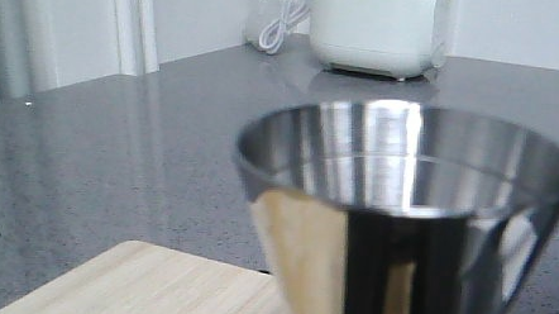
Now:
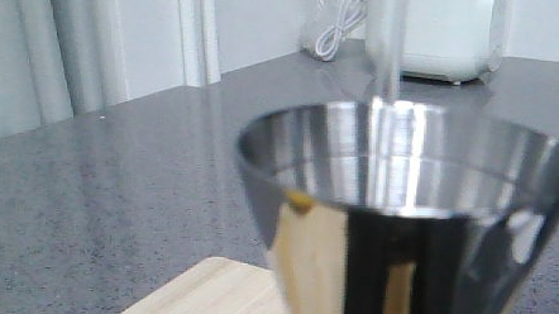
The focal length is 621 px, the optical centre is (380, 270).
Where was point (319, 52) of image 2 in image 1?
[263, 45]
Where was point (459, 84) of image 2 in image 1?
[403, 80]
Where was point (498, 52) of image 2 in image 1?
[443, 50]
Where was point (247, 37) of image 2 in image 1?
[187, 27]
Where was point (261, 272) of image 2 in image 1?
[181, 256]
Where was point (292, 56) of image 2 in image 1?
[236, 48]
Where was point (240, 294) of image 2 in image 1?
[157, 277]
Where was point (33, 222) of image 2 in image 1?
out of view
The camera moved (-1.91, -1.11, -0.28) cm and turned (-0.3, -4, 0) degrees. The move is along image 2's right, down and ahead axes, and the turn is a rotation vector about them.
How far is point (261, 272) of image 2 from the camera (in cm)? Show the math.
Same point in image 1: (181, 256)
Lens distortion: small
With the camera's turn undone = (181, 256) rotated by (0.3, 4, 0) degrees = (228, 253)
Disparity in x = 228 - 261 = -33 px
Pixels from centre = 228 - 380 = -152 px
Depth = (focal length · move right - pixels from centre · move ahead) / disparity = (621 · (-1.91) - (-152) · (-0.28)) / (-33) = (-1186.11 - 42.56) / (-33) = -1228.67 / (-33) = 37.2 cm
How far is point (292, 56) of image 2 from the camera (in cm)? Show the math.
Same point in image 1: (236, 48)
Lens distortion: small
With the camera's turn undone = (236, 48) rotated by (0.3, 4, 0) degrees = (281, 47)
Disparity in x = 281 - 292 = -11 px
Pixels from centre = 281 - 380 = -99 px
Depth = (focal length · move right - pixels from centre · move ahead) / disparity = (621 · (-1.91) - (-99) · (-0.28)) / (-11) = (-1186.11 - 27.72) / (-11) = -1213.83 / (-11) = 110.3 cm
